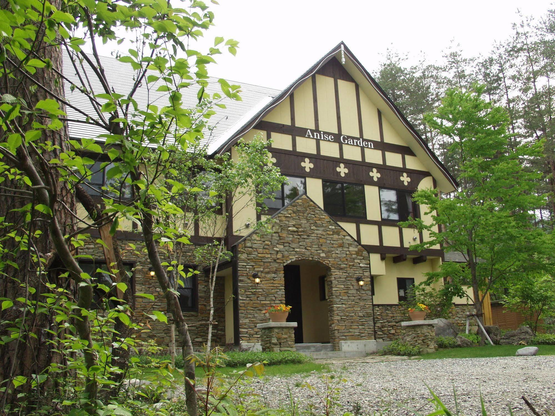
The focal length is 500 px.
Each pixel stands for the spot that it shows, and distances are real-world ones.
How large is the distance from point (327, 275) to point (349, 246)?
1050 mm

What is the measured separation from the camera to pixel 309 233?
13.6m

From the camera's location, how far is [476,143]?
1520cm

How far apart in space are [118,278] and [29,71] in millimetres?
2163

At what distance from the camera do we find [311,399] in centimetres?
588

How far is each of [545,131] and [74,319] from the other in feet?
107

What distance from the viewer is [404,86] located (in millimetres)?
32031

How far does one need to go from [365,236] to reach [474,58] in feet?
74.9

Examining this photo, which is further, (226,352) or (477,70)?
(477,70)

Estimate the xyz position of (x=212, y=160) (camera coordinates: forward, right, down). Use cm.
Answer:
(1145, -148, -109)

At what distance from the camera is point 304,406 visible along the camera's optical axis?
5367mm

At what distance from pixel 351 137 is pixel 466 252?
17.9 ft

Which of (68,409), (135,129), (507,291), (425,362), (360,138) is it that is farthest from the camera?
(507,291)

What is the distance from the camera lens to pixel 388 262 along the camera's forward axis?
17047mm

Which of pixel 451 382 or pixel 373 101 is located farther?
pixel 373 101

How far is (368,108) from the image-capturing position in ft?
57.4

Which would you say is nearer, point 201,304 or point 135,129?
point 135,129

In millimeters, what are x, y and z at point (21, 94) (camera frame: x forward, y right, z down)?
(3613, -1847, -818)

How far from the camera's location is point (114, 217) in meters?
2.63

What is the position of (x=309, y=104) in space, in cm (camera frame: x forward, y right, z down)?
(1631, 105, -338)

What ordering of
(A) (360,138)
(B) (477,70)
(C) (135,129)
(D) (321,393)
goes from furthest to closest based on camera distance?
1. (B) (477,70)
2. (A) (360,138)
3. (D) (321,393)
4. (C) (135,129)

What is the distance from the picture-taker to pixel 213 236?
35.9 feet

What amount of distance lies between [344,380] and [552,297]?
15.0 meters
